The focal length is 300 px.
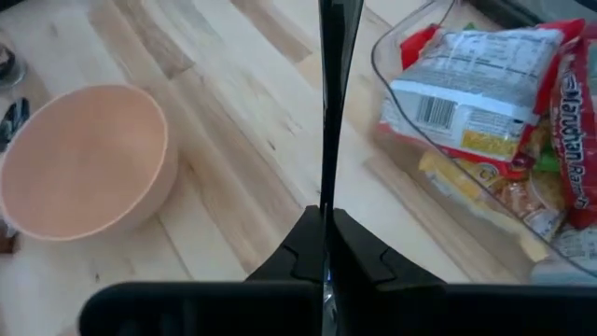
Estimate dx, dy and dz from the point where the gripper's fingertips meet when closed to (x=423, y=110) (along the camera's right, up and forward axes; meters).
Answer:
(0.092, 0.067, 0.140)

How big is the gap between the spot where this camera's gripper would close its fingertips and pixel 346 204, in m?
0.19

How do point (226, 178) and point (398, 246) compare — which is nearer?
point (398, 246)

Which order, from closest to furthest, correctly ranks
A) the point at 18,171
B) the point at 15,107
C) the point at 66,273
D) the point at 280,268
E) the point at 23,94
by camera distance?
the point at 280,268 < the point at 18,171 < the point at 66,273 < the point at 15,107 < the point at 23,94

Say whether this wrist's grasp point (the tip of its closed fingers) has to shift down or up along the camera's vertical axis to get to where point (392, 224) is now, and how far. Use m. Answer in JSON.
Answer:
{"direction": "down", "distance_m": 0.034}

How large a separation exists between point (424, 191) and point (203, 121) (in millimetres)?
251

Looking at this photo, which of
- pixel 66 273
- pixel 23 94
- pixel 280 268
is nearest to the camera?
pixel 280 268

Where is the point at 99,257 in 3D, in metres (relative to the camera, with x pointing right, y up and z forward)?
(-0.199, -0.088, 0.300)

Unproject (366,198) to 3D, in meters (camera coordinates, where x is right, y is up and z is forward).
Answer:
(0.067, -0.029, 0.299)

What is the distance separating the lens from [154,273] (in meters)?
0.29

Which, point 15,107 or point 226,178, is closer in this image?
point 226,178

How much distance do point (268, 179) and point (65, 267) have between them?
8.62 inches

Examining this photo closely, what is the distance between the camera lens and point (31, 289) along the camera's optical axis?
29.3 centimetres

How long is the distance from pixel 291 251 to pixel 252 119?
288 mm

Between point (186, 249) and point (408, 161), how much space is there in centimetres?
23.9

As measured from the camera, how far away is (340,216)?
9.5 centimetres

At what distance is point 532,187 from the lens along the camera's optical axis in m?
0.23

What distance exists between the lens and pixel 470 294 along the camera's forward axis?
0.03m

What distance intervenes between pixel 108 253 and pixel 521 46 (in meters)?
0.40

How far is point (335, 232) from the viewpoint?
85mm

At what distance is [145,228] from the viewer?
307mm

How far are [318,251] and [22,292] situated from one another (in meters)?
0.37

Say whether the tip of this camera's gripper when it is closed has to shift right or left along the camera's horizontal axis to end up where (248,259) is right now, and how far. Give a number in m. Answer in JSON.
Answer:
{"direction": "left", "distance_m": 0.058}

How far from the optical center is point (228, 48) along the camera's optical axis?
38.8 cm

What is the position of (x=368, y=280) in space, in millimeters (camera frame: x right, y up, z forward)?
(14, -22, 60)

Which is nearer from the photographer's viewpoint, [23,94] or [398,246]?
[398,246]

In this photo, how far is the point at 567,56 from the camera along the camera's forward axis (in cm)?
20.0
